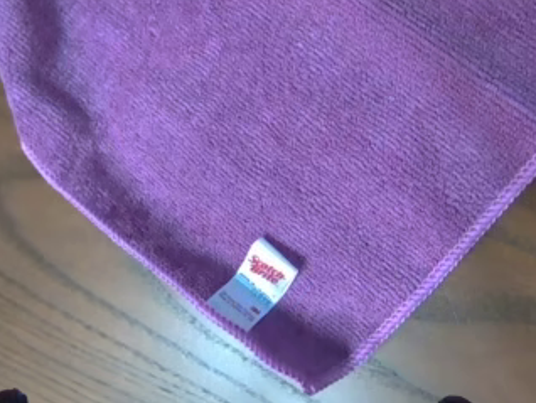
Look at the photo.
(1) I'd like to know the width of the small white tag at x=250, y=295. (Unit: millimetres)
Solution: About 19 millimetres.
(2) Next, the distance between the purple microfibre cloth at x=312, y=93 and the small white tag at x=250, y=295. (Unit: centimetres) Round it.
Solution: About 8 centimetres.
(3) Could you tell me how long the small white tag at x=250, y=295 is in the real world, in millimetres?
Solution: About 33 millimetres.
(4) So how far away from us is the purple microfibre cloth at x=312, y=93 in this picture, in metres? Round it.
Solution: About 0.20 metres.
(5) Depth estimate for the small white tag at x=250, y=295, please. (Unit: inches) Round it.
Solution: About 9 inches.
